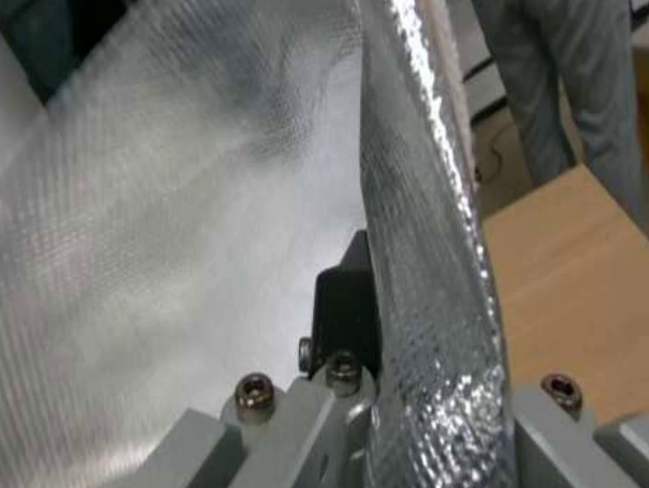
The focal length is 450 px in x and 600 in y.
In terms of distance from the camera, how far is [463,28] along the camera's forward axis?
8.415 feet

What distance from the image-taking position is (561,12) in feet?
3.631

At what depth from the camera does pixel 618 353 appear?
0.442 meters

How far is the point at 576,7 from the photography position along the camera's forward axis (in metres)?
1.088

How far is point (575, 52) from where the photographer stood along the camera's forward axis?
1138 millimetres

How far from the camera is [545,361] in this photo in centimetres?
48.9

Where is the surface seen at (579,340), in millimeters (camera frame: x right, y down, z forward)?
(278, 79, 479)

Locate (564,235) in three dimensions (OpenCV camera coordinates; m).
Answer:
(0.326, -0.008, 0.599)

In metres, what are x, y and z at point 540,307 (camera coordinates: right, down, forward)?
(0.266, 0.058, 0.542)

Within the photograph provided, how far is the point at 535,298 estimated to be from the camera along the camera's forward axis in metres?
0.556

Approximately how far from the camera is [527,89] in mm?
1316

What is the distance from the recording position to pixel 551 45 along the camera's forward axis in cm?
117.4
